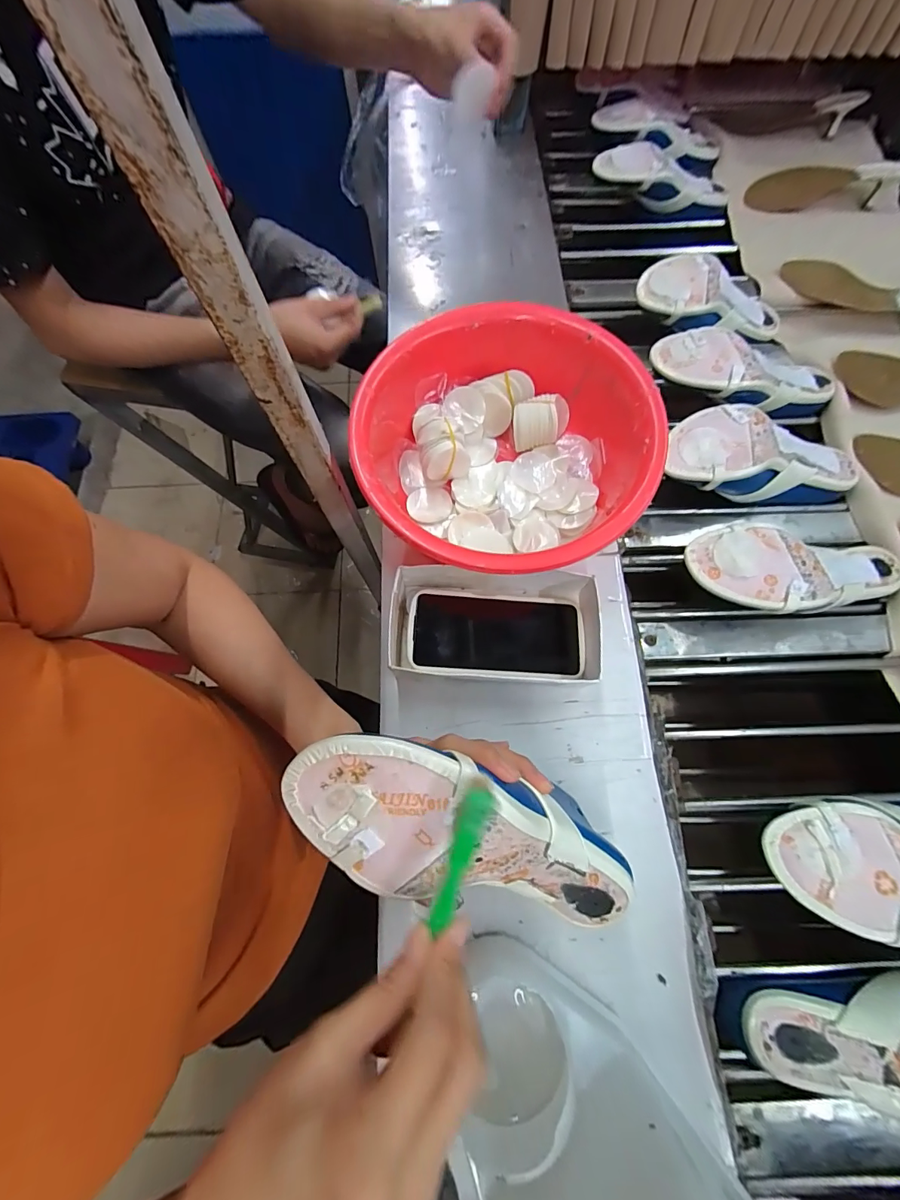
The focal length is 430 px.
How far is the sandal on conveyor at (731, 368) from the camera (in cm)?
52.8
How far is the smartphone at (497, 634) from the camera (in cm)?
40.7
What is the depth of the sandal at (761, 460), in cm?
48.9
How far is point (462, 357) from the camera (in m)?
0.383
